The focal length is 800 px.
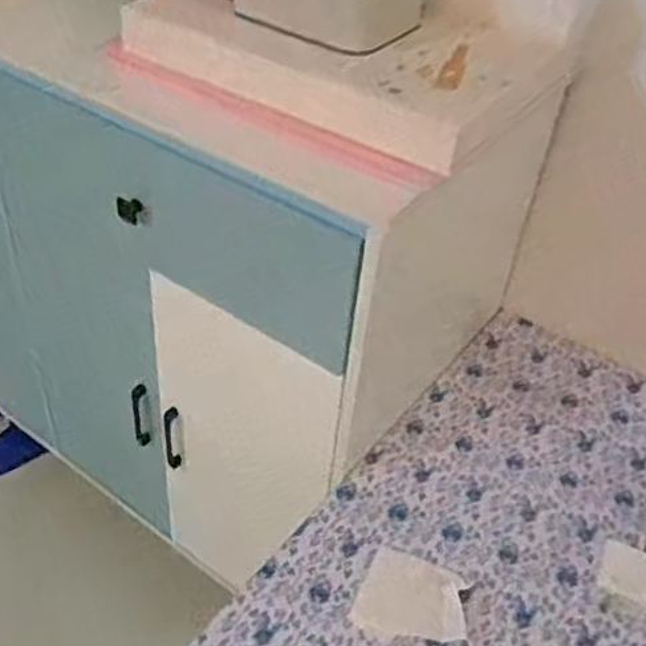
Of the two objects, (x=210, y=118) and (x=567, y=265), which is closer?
(x=210, y=118)

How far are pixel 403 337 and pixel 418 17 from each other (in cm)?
38.1

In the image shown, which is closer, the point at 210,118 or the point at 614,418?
the point at 210,118

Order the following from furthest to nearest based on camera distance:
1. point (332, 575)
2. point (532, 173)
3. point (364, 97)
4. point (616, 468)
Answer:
point (532, 173) → point (616, 468) → point (332, 575) → point (364, 97)

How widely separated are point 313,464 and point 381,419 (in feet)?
0.356

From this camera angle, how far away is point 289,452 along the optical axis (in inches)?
38.74

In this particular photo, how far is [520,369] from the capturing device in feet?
3.545

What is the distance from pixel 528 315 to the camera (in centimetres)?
116.4

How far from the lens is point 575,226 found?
3.580 feet

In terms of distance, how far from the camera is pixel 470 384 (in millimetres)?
1052

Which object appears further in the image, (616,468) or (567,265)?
(567,265)

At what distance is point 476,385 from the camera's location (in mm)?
1052

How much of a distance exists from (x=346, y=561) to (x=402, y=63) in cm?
51.0

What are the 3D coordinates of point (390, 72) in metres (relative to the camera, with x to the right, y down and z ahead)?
(0.065, -0.245, 0.798)

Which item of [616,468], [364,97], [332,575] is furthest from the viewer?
[616,468]

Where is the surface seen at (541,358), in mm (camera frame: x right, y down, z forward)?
(286, 48, 1097)

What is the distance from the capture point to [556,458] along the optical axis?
0.977m

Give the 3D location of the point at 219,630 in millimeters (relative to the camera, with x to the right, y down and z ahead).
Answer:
(-102, 303, 783)

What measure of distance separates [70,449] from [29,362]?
17.3cm

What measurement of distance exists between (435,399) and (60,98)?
57.2cm

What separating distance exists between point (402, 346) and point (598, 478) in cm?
27.1

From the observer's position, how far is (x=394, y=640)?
0.790m

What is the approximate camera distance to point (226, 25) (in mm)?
867
